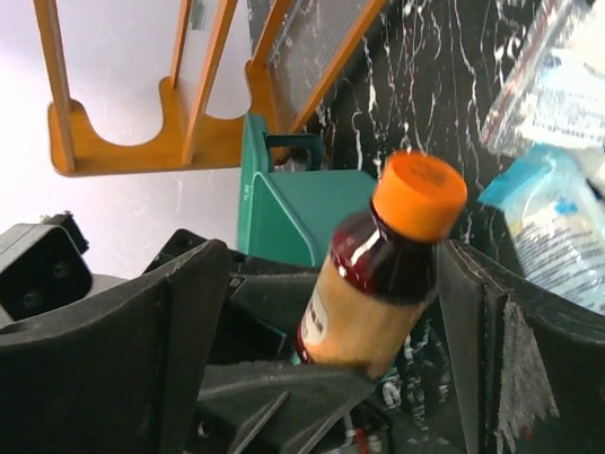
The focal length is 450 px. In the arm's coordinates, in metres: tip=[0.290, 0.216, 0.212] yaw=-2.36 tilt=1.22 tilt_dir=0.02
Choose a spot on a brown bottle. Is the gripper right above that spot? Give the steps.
Brown bottle: at (374, 289)
Going straight down, the gripper lands at: (347, 245)
Gap right in the picture ≈ 0.009 m
Gap up in the picture ≈ -0.013 m
Picture right, in the arm's axes = (cos(yaw), sin(yaw)) = (cos(-2.36), sin(-2.36)) = (-0.710, -0.704)
Picture up, in the arm's axes = (-sin(yaw), cos(yaw)) = (0.704, -0.710)
Move = gap right × picture right + gap up × picture up = 0.009 × (-0.710, -0.704) + (-0.013) × (0.704, -0.710) = (-0.016, 0.003) m
Goal = tip + move = (0.290, 0.216) + (-0.016, 0.003) = (0.274, 0.219) m
Distance to move = √((-0.016)² + 0.003²) = 0.016 m
Lined up (within 0.02 m)? 0.016 < 0.02, so yes
